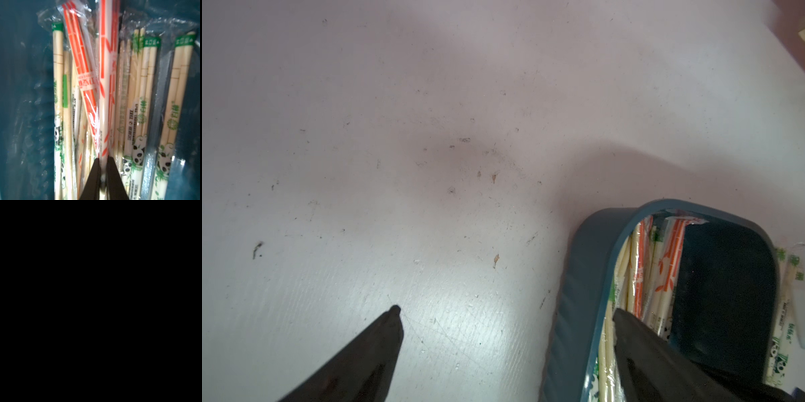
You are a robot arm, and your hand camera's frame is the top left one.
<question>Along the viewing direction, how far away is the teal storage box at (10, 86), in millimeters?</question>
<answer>95 millimeters</answer>
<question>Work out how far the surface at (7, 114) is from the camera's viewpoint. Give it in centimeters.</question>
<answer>9.8 centimeters</answer>
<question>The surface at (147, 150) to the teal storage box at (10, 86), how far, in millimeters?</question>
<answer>124 millimeters</answer>
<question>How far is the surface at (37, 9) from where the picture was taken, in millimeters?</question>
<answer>77 millimeters</answer>
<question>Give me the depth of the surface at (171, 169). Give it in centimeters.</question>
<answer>9.6 centimeters</answer>
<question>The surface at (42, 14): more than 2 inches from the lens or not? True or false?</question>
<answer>true</answer>
